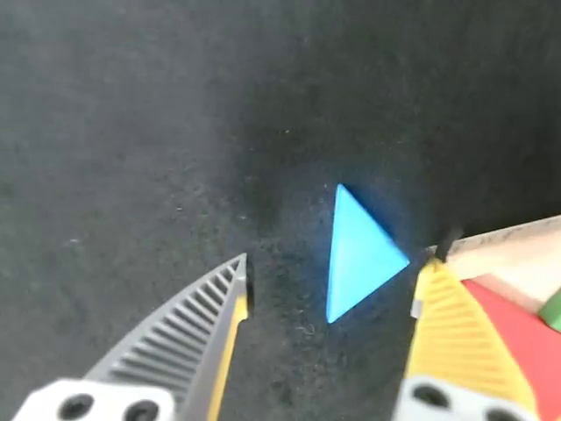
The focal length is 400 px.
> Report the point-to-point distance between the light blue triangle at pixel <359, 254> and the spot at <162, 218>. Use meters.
0.065 m
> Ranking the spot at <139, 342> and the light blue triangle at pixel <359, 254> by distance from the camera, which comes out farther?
the light blue triangle at pixel <359, 254>
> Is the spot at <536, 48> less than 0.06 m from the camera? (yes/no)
no
